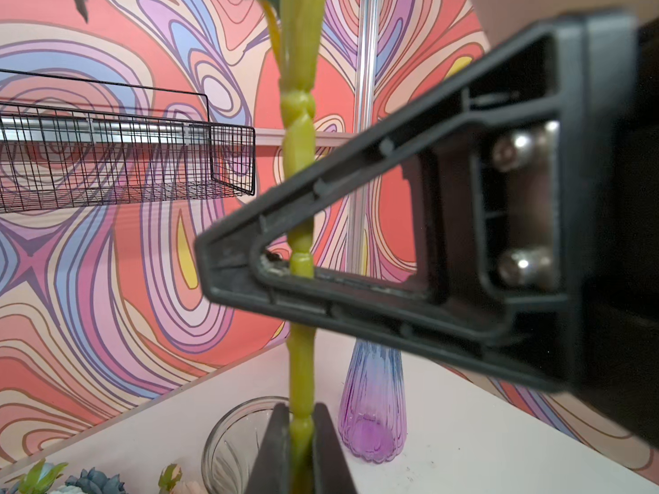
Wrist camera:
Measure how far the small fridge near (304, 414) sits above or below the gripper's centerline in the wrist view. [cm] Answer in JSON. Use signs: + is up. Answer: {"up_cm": null}
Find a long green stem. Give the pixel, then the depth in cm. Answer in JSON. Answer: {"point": [300, 361], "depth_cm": 8.0}
